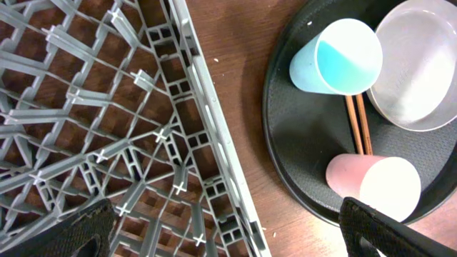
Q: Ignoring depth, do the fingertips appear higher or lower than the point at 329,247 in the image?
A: The fingertips are higher in the image.
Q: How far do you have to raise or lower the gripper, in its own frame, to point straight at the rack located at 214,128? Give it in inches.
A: You'd move 1.1 in down.
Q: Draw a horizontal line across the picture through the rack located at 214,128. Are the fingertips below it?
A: Yes.
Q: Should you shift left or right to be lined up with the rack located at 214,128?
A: The answer is left.
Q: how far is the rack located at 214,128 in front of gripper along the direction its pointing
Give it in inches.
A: Looks like 5.2 in.
